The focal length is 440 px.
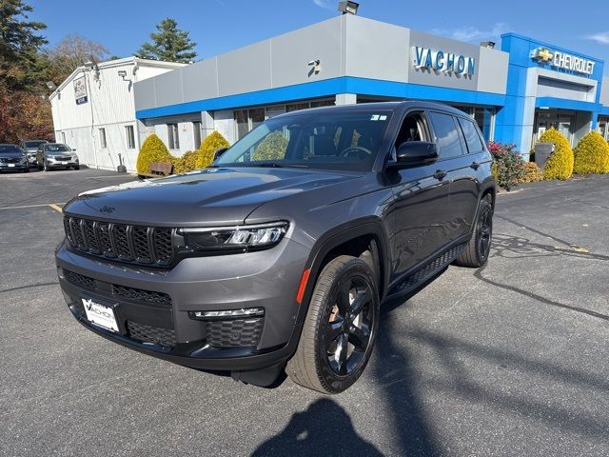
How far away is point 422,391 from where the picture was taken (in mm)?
2820

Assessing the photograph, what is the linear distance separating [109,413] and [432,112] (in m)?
3.65

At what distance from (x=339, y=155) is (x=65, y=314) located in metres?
3.02

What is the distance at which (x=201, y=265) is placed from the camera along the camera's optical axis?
222cm

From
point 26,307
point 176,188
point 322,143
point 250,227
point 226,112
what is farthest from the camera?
point 226,112

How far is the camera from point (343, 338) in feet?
9.16

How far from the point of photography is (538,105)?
17.6 m

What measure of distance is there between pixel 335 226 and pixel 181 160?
15.3m

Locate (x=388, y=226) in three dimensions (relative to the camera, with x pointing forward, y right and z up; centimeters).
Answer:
(313, 60, 2)

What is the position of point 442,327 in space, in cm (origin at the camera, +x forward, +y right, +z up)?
(379, 121, -86)

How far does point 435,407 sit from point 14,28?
53.9m

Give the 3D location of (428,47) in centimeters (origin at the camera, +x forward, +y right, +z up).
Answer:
(1313, 374, 547)

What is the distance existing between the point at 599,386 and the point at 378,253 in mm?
1666

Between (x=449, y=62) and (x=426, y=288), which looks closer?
(x=426, y=288)

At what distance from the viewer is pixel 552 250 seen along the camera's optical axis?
6402 mm

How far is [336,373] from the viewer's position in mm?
2695

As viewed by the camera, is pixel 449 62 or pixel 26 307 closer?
pixel 26 307

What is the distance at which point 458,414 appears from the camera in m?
2.59

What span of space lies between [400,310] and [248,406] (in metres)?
1.91

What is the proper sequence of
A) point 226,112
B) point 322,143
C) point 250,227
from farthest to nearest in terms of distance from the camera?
point 226,112, point 322,143, point 250,227

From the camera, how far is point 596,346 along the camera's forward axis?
3.41 meters

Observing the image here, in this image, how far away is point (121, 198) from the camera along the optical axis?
266cm
